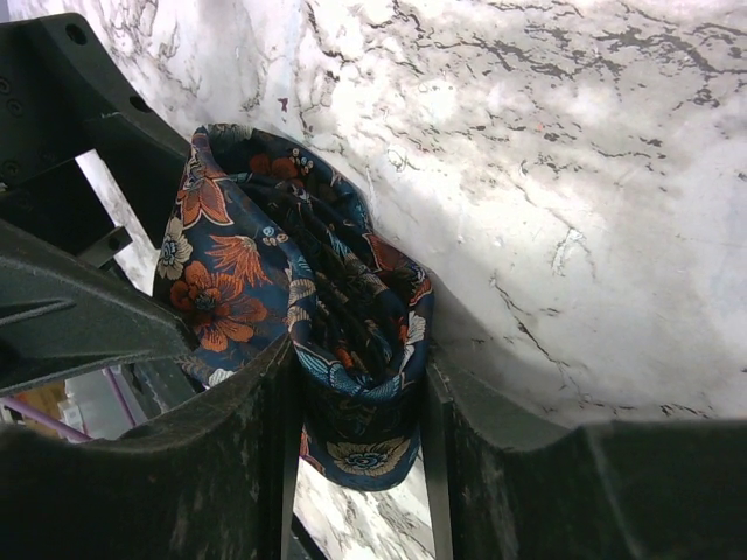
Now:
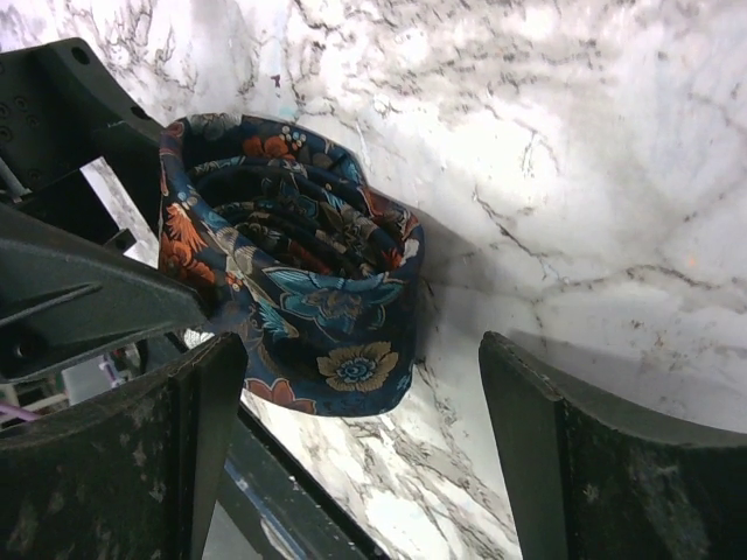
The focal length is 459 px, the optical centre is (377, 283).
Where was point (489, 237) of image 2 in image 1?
[504, 328]
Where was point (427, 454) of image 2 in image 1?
[412, 525]
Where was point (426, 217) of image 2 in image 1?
[439, 285]
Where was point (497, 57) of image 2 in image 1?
[537, 134]
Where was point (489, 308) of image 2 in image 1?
hidden
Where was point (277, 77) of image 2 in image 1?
[284, 100]
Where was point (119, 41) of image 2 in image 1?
[123, 26]
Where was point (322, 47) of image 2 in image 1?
[336, 78]
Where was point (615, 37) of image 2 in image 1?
[687, 143]
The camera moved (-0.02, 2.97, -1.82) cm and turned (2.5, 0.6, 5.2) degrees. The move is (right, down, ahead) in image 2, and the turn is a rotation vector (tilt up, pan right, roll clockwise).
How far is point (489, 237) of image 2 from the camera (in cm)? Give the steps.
Match in image 1: (504, 328)
Lens distortion: small
Without the rotation = (504, 328) rotated by (-2.5, -0.6, -5.2) degrees = (504, 337)
Disparity in y = 337 - 237 = 100 px
Pixels from centre = 337 - 283 = 54 px
Depth = (focal length × move down - pixels from centre × move ahead) / disparity = (459 × 2.97 - 54 × (-1.82)) / 100 = (1363.23 - (-98.28)) / 100 = 1461.51 / 100 = 14.6 cm
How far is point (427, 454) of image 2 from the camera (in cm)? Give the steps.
Match in image 1: (412, 525)
Lens distortion: small
Without the rotation = (412, 525) rotated by (-2.5, -0.6, -5.2) degrees = (431, 547)
Disparity in y = 547 - 454 = 93 px
Pixels from centre = 547 - 283 = 264 px
Depth = (focal length × move down - pixels from centre × move ahead) / disparity = (459 × 2.97 - 264 × (-1.82)) / 93 = (1363.23 - (-480.48)) / 93 = 1843.71 / 93 = 19.8 cm
